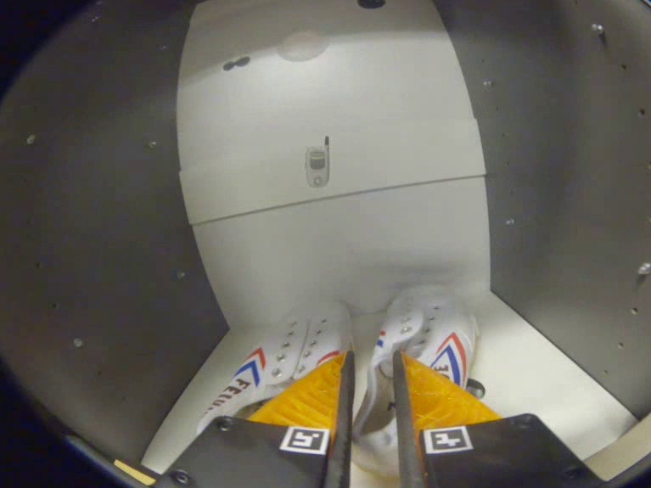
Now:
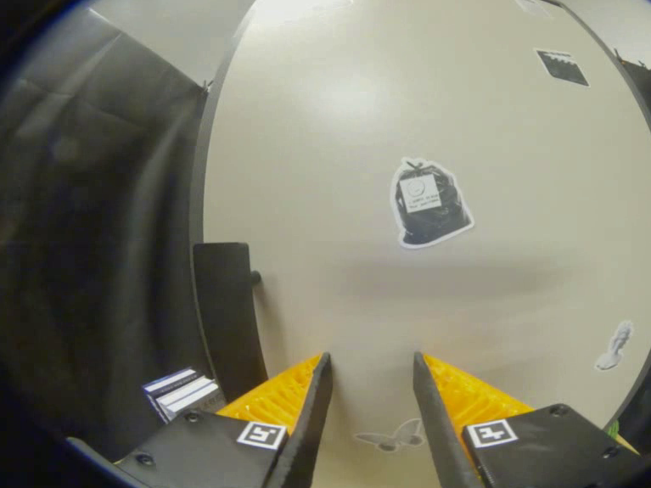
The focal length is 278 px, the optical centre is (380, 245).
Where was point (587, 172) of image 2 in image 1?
out of view
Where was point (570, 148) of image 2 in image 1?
out of view
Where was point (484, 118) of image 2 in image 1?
out of view
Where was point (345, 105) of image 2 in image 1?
out of view
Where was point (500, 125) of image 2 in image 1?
out of view
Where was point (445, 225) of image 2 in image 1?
out of view
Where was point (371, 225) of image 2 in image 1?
out of view
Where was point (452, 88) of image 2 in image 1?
out of view
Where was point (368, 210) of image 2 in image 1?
out of view
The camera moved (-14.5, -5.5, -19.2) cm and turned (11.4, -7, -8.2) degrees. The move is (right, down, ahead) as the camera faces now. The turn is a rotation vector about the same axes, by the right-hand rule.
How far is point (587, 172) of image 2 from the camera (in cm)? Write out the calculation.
Match in image 1: out of view, so can't triangulate
Estimated depth ~ 16.2 cm
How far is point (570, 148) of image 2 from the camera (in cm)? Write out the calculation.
Match in image 1: out of view, so can't triangulate
Estimated depth ~ 16.4 cm
